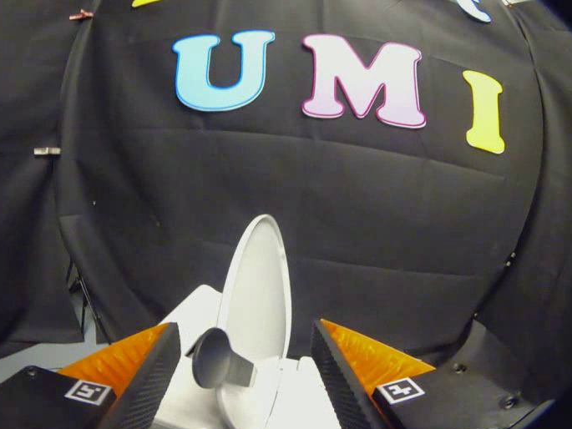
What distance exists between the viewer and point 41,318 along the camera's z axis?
750mm

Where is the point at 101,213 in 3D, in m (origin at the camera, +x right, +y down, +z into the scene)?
(-0.659, -0.008, 0.824)

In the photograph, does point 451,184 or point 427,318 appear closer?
point 451,184

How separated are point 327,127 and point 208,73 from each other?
1.289ft

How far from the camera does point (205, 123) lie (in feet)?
2.357

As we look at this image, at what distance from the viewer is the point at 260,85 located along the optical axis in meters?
0.685

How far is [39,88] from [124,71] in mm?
341

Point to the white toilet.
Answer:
(202, 407)

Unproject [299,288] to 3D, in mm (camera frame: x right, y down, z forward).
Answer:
(45, 262, 820)

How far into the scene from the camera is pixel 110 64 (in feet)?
2.212

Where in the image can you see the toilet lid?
(258, 290)

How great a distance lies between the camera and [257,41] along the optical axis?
65.4 centimetres

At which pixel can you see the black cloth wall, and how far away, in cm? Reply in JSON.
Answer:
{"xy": [377, 207], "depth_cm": 73.9}

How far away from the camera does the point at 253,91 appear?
69.0 cm

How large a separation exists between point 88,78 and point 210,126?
22.70 inches

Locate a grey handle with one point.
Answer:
(216,360)

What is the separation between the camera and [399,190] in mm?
724

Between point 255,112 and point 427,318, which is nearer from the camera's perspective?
point 255,112

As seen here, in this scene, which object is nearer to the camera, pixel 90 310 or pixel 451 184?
pixel 451 184

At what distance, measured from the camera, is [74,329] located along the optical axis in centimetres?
88.3

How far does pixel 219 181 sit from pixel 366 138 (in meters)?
0.434
